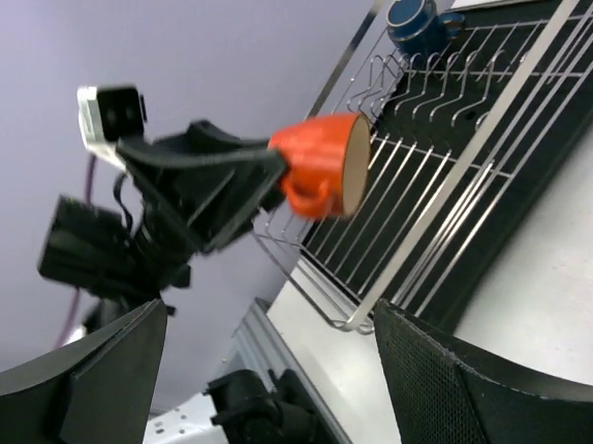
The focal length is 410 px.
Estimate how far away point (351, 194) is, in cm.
24.7
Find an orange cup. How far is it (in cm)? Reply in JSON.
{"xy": [321, 165], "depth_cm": 23.0}
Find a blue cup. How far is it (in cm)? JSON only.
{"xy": [420, 17], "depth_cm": 49.2}
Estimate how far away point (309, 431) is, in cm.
52.0
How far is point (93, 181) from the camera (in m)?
0.598
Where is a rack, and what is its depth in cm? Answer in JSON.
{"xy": [470, 155], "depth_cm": 33.5}
